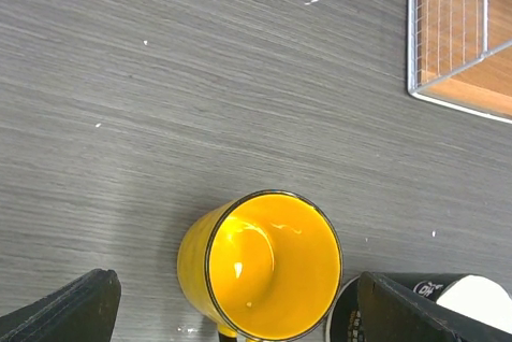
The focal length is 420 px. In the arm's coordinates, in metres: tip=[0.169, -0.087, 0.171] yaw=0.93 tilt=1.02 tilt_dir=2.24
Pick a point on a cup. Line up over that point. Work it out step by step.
Cup: pixel (259, 261)
Where the gripper would land: (151, 278)
Gap right in the picture ≈ 0.080 m
Gap up in the picture ≈ 0.012 m
Picture right, in the arm's axes = (cos(yaw), sin(yaw)) = (cos(0.93), sin(0.93)) = (0.598, 0.802)
Picture up, in the arm's axes = (-sin(yaw), cos(yaw)) = (-0.802, 0.598)
Move = gap right × picture right + gap up × picture up = 0.080 × (0.598, 0.802) + 0.012 × (-0.802, 0.598) = (0.038, 0.071) m
Goal = tip + move = (0.169, -0.087) + (0.038, 0.071) = (0.207, -0.016) m
Length of the move = √(0.038² + 0.071²) = 0.081 m
Lined up already (within 0.02 m)? 0.081 ≥ 0.02, so no
